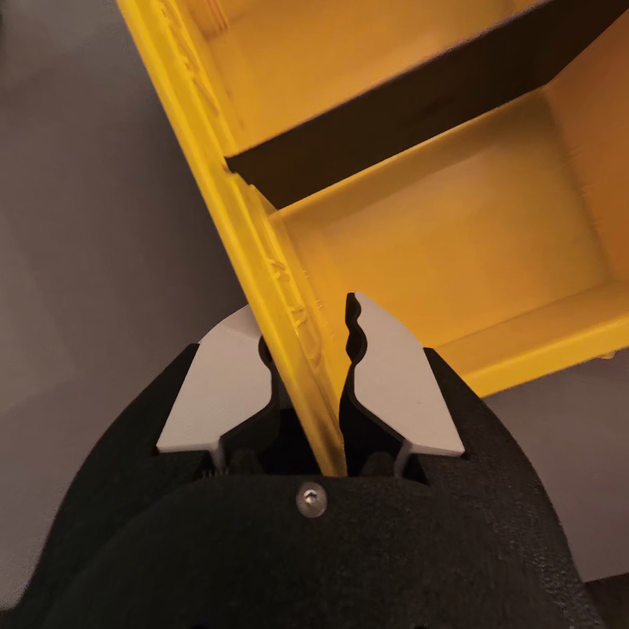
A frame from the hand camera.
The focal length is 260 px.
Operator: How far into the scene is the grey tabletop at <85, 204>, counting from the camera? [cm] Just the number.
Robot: 20.3
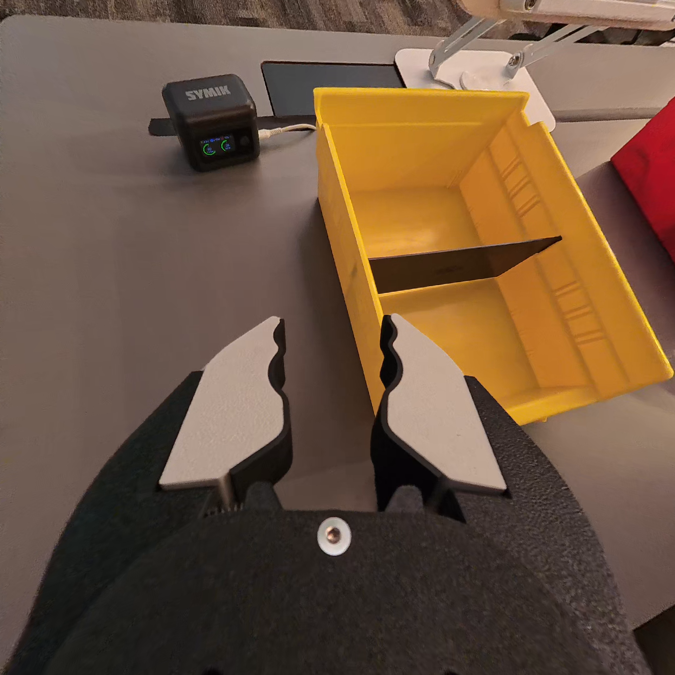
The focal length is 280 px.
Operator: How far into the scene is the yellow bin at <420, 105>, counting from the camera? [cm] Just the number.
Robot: 25.4
